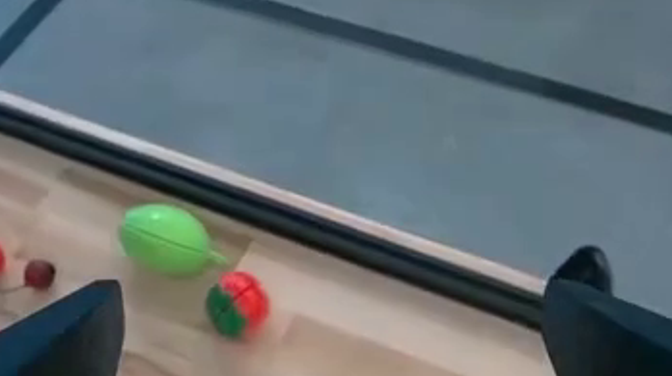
Would you say the surface at (649, 209) lies more than 0.99m from where the camera is?
yes
what is distance of the surface at (10, 6) to the camera
In metres, please. A rough figure will do. Reply in plain English.
About 1.8m from the camera.
Please tell me the depth of the surface at (472, 373) as seen from the camera. In metres, please. A rough figure will do. Reply in plain English.
Looks like 0.4m.
How much more distant than the surface at (116, 186) is the surface at (51, 6) in metres? A rough figure will do. Reply in plain English.
Close to 1.3m.
Please tell me the depth of the surface at (566, 85) as seen from the camera. In metres, please. A rough figure will do. Reply in plain English.
Estimated at 1.8m.
Now find how far the surface at (10, 6) is from the surface at (472, 373). In metres, please. A rough figure will do. Reply in plain English.
Best guess: 1.9m.
Taking depth into account, what's the distance between the surface at (649, 209) and the surface at (51, 6) in metres? A rough figure will do. Reply in plain English.
That's roughly 1.8m.
